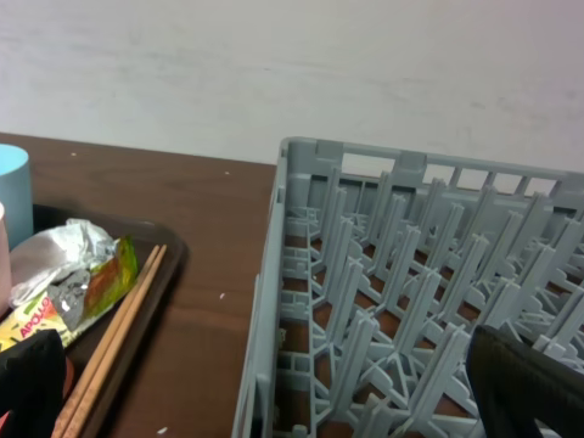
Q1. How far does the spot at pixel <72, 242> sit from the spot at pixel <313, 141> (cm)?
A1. 26

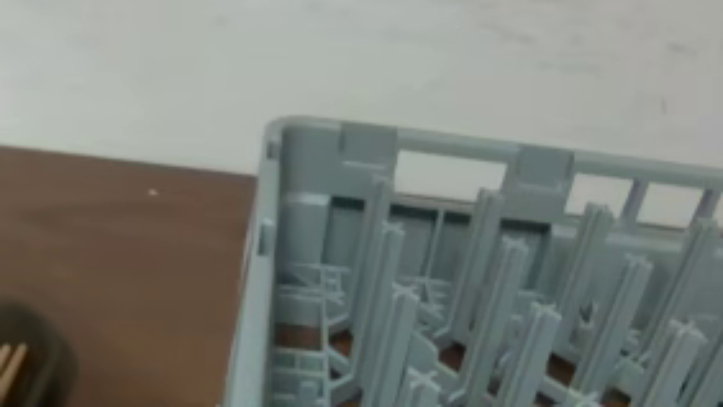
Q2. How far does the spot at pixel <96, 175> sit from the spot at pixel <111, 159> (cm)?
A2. 3

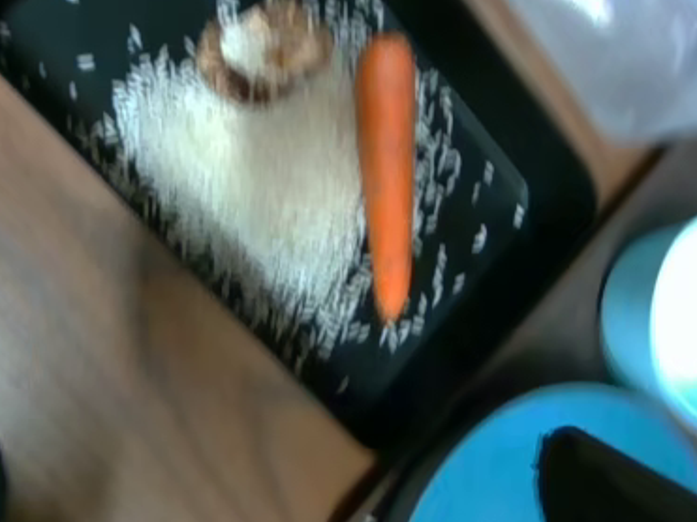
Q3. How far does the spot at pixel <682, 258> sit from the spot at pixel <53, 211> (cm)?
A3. 37

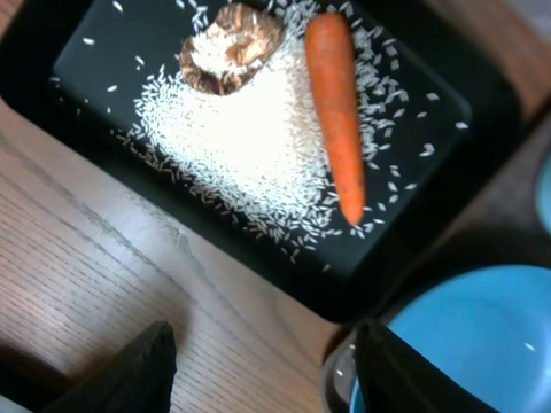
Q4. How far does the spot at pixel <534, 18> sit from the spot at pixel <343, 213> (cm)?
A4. 18

